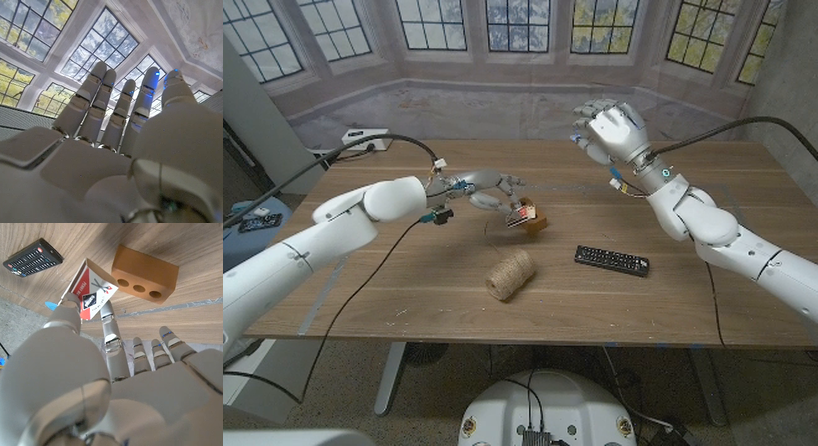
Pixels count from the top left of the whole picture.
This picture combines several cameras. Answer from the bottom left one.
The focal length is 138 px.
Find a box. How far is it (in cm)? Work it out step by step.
Pixel: (90, 290)
Endpoints: (73, 278), (104, 304)
Span in pixels = √((104 - 73)² + (304 - 278)²) = 40 px
Actual span ≈ 3.6 cm
Depth = focal length × actual span / span in pixels = 138 × 3.6 / 40 = 12.4 cm
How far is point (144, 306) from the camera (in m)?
0.363
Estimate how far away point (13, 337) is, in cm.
76.5
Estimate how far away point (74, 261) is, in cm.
27.3
